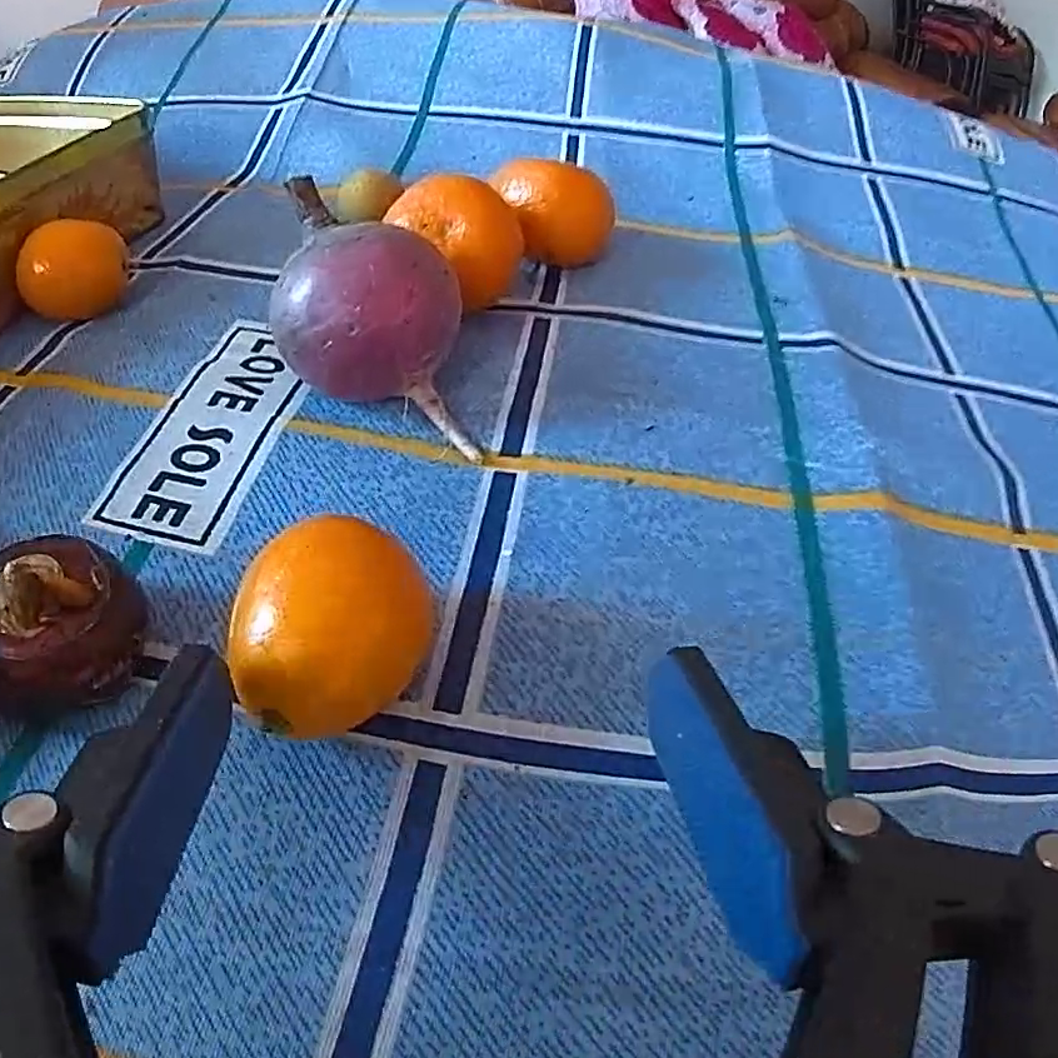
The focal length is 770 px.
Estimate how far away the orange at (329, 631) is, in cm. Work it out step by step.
Physical span ≈ 3.4 cm
Edges: (254, 556), (396, 698)
Apparent span = √((396 − 254)² + (698 − 556)²) = 201 px
Distance = focal length × physical span / apparent span = 770 × 3.4 / 201 = 13.0 cm
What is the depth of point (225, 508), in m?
0.178
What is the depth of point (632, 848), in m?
0.117
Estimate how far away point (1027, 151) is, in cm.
32.4
